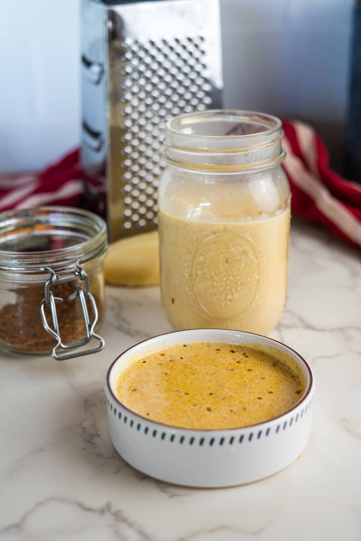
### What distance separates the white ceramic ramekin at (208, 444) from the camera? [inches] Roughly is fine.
18 inches

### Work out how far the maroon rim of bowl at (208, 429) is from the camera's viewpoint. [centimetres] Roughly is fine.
46 centimetres

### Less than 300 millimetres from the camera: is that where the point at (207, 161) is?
Nope

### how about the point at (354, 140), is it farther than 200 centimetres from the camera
Nope

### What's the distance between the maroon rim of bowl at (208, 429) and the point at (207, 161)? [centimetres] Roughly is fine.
17 centimetres

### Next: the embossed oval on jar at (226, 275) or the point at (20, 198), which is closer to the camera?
The embossed oval on jar at (226, 275)

